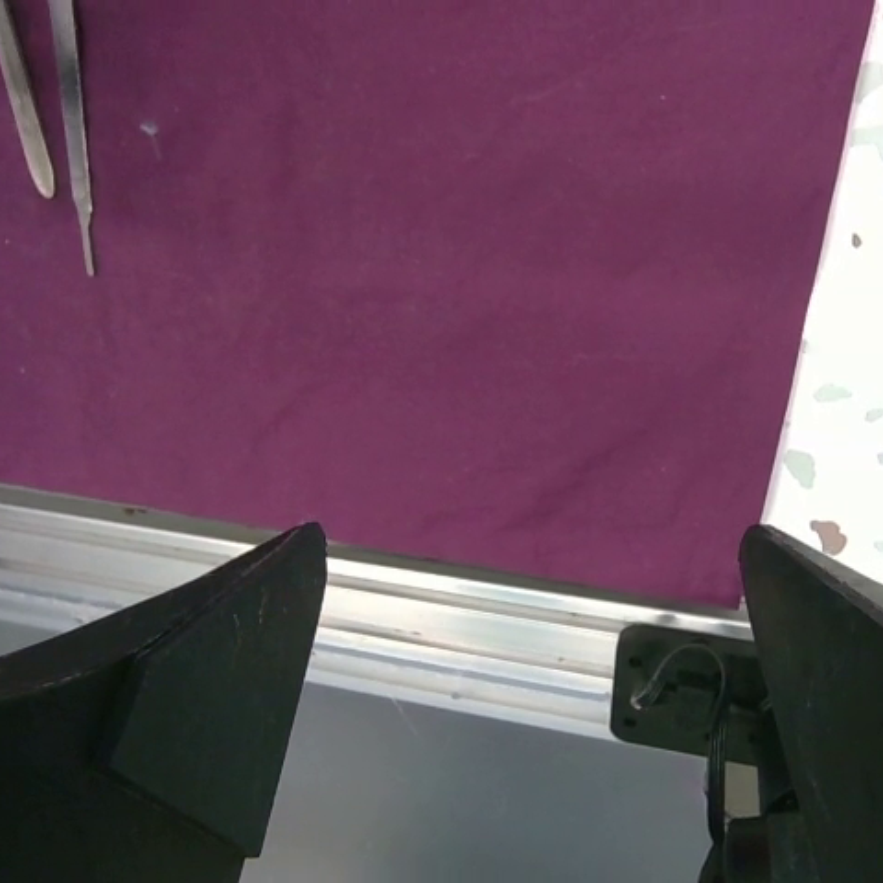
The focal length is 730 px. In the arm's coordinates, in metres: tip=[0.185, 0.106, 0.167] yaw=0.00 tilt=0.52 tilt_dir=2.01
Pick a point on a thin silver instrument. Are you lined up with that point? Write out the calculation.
Thin silver instrument: pixel (22, 118)
Spot straight below the gripper: (629, 346)
Offset right in the picture ≈ -0.261 m
Offset up in the picture ≈ 0.086 m
Picture right, in the arm's axes = (cos(yaw), sin(yaw)) = (cos(0.00), sin(0.00)) = (1.000, 0.000)
Picture up, in the arm's axes = (-sin(yaw), cos(yaw)) = (0.000, 1.000)
Move = offset right * picture right + offset up * picture up = -0.261 * (1.000, 0.000) + 0.086 * (0.000, 1.000) = (-0.261, 0.086) m
New position = tip + move = (0.185, 0.106) + (-0.261, 0.086) = (-0.076, 0.192) m
Length of the move = sqrt((-0.261)^2 + 0.086^2) = 0.275 m
Lined up (within 0.02 m)? 0.275 >= 0.02, so no
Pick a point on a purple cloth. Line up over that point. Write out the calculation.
Purple cloth: pixel (453, 286)
Spot straight below the gripper: (629, 346)
Offset right in the picture ≈ -0.072 m
Offset up in the picture ≈ 0.021 m
Picture right, in the arm's axes = (cos(yaw), sin(yaw)) = (cos(0.00), sin(0.00)) = (1.000, 0.000)
Picture up, in the arm's axes = (-sin(yaw), cos(yaw)) = (0.000, 1.000)
Move = offset right * picture right + offset up * picture up = -0.072 * (1.000, 0.000) + 0.021 * (0.000, 1.000) = (-0.072, 0.021) m
New position = tip + move = (0.185, 0.106) + (-0.072, 0.021) = (0.113, 0.127) m
Length of the move = sqrt((-0.072)^2 + 0.021^2) = 0.075 m
Lined up already (within 0.02 m)? 0.075 >= 0.02, so no
